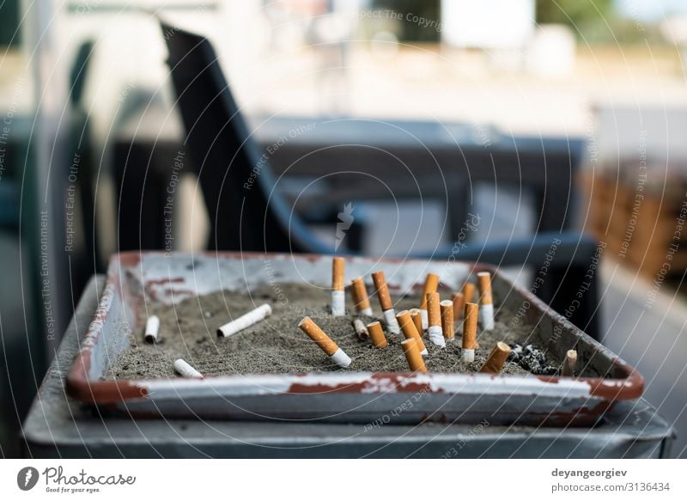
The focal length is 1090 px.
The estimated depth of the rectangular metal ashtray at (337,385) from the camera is 53 cm.
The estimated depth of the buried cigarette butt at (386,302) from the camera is 66 cm.
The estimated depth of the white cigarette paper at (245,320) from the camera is 66 cm.
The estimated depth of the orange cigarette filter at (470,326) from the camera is 60 cm.
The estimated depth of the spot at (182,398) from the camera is 53 cm.
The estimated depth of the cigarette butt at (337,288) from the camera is 67 cm.
